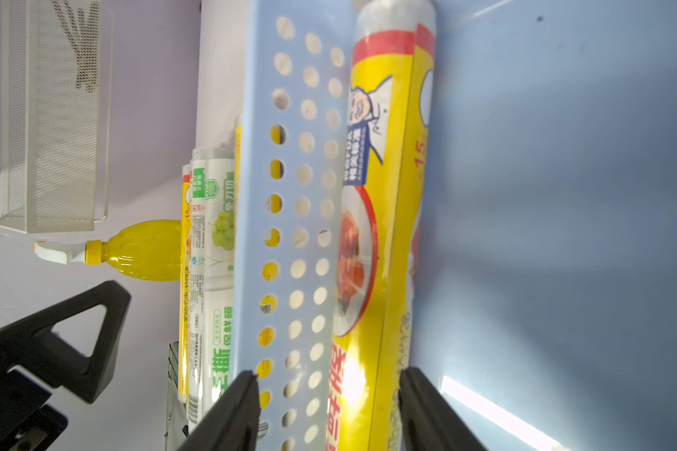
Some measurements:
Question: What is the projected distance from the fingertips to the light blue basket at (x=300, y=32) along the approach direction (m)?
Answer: About 0.099 m

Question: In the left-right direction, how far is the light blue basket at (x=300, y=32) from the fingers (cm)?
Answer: Left: 1.4 cm

